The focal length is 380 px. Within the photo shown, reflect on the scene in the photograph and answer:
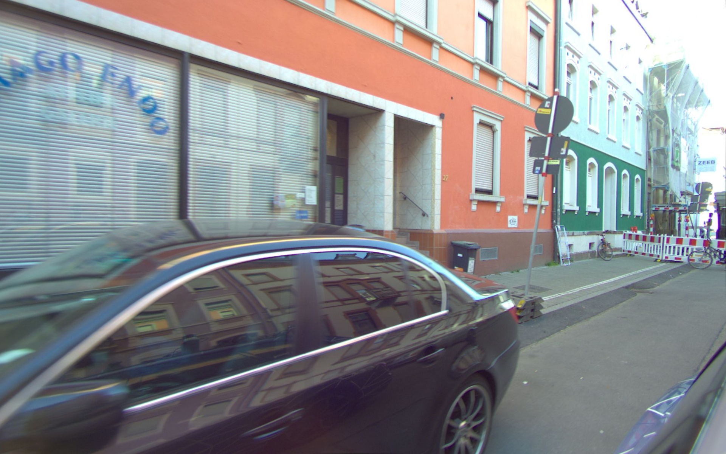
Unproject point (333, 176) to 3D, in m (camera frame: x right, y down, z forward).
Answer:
(-0.51, -0.91, 7.68)

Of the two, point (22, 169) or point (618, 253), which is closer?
point (22, 169)

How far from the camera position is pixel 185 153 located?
4.86 meters

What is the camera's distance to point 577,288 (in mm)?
8240

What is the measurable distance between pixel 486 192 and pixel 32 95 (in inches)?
355

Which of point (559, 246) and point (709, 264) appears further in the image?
point (709, 264)

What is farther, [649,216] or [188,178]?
[649,216]

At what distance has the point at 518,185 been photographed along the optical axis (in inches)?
427

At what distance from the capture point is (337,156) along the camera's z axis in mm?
7709

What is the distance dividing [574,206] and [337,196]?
10.0 metres

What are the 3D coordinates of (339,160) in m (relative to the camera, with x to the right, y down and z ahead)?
(-0.38, -1.23, 7.74)

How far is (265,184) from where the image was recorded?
226 inches

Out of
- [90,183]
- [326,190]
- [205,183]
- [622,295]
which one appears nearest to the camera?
[90,183]

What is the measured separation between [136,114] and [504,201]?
890 cm

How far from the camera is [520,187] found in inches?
431

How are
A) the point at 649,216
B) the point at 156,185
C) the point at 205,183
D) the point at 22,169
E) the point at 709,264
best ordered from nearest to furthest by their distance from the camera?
the point at 22,169, the point at 156,185, the point at 205,183, the point at 709,264, the point at 649,216

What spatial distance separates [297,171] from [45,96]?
3.21 metres

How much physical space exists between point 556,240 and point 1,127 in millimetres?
13387

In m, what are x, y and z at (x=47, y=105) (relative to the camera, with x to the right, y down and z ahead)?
(-3.34, -1.20, 4.03)

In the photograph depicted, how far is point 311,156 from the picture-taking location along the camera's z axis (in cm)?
637

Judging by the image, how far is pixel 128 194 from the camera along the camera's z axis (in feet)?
14.9

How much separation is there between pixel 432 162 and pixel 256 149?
4.18 m

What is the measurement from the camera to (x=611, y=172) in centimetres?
1731
